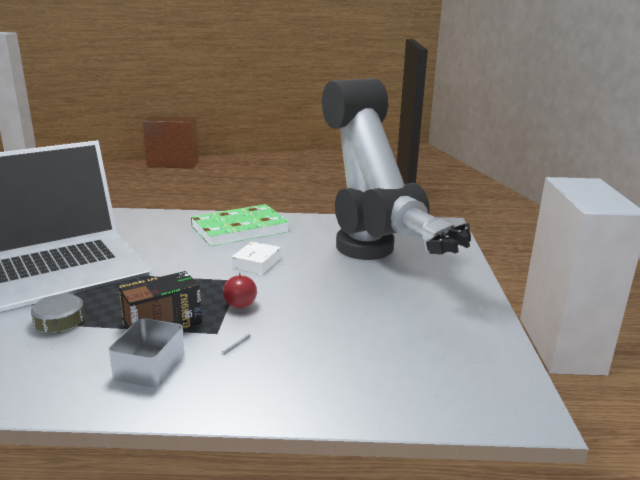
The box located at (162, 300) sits 1.01 metres from the camera.
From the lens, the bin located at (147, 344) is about 1.01 metres away.
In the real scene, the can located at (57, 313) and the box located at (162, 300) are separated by 0.18 metres, point to point.
